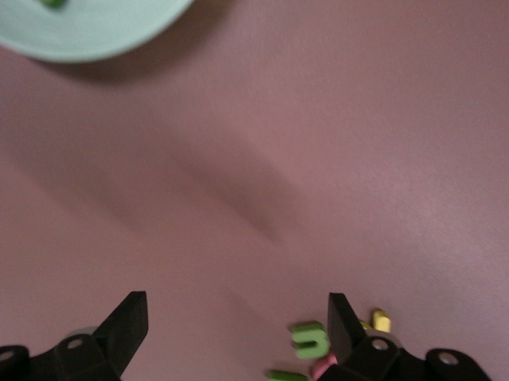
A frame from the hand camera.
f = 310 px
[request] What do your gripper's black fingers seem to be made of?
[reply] They look like black plastic, held with metal screws.
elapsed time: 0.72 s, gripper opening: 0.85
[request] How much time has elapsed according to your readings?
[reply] The elapsed time is 0.72 s.
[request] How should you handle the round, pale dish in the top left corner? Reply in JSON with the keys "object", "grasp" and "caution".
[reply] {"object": "pale green plate", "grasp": "pinch the rim gently and keep it level", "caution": "there is something green on it that could slide off if it tilts"}
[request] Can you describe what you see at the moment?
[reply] I see a pinkish surface with part of a pale green plate at the top left, a few small colourful pieces at the bottom right, and my two black gripper fingers along the bottom edge.
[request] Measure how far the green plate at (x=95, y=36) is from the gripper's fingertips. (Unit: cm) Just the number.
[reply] 17.9
